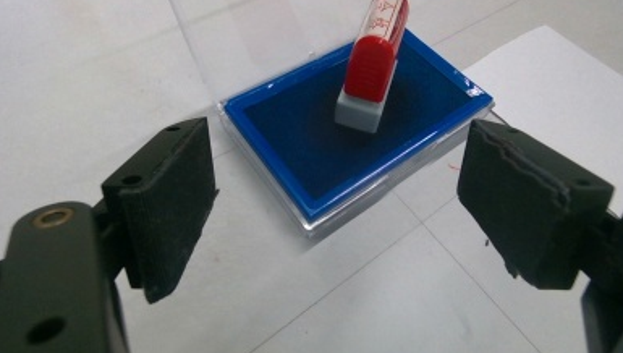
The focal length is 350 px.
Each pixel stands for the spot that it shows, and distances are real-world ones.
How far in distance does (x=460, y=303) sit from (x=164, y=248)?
0.447ft

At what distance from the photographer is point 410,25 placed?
25.6 cm

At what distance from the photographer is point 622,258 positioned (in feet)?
0.21

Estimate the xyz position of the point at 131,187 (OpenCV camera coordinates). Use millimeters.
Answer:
(-37, 2, 73)

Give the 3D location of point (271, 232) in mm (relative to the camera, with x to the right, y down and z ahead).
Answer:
(-20, 27, 172)

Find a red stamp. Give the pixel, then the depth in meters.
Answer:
(372, 62), 0.152 meters

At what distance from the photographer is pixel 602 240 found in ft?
0.23

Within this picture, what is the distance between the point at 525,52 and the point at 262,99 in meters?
0.19

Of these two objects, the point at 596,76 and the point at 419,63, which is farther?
the point at 596,76

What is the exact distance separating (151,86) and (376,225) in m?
0.16

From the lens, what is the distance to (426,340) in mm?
151

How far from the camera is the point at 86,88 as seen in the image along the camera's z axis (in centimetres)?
21.1

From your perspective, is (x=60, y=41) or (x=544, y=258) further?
(x=60, y=41)

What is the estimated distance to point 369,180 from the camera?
0.17 meters

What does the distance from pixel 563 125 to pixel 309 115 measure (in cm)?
15.9

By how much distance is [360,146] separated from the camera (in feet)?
0.60

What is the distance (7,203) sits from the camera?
0.17 metres

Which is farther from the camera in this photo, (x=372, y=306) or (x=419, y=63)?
(x=419, y=63)
